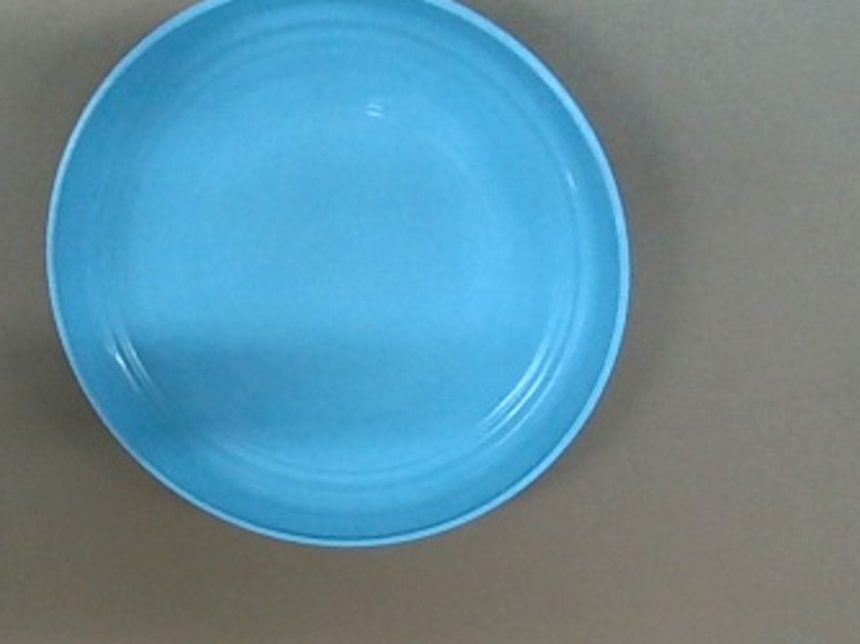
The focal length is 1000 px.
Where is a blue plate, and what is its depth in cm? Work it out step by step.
Location: (341, 243)
Opposite edges: (50, 258), (626, 258)
Apparent span = 626 − 50 = 576 px
Physical span ≈ 19.4 cm
Depth = focal length × physical span ÷ apparent span = 1000 × 19.4 ÷ 576 = 33.7 cm
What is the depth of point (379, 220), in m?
0.345
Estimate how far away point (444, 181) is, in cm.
33.6
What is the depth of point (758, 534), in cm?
38.2
